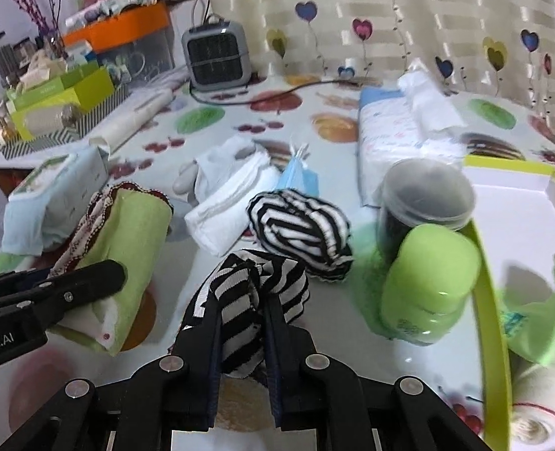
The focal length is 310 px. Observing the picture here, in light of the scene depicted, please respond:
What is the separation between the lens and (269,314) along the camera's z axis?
0.345 feet

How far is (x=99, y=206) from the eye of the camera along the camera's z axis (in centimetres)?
16.2

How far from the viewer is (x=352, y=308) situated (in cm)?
20.2

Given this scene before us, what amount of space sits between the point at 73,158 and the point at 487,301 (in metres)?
0.430

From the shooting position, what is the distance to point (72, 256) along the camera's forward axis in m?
0.140

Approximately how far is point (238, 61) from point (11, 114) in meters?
0.610

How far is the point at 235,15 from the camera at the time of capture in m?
0.546

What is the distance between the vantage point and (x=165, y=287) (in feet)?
0.754

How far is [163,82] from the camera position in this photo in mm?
680

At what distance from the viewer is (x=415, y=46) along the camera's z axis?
543mm

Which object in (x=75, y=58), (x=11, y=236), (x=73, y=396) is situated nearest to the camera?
(x=73, y=396)

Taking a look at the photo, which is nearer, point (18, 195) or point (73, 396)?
point (73, 396)

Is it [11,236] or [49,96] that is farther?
[49,96]

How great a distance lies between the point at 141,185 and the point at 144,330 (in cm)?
19.9

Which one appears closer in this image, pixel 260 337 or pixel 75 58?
pixel 260 337

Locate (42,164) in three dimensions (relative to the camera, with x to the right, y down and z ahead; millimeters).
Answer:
(-292, -79, 298)

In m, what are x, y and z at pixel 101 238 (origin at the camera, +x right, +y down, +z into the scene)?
(-0.098, 0.007, 0.152)

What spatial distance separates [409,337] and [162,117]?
0.497m

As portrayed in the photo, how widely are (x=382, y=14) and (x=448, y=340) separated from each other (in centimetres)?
63.7

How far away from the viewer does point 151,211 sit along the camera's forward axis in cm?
18.5

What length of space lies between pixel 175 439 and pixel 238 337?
0.108 metres

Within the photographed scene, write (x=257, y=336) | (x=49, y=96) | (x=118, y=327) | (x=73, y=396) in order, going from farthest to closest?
(x=49, y=96) → (x=118, y=327) → (x=257, y=336) → (x=73, y=396)

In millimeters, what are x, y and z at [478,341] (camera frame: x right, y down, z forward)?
(140, 77, 166)
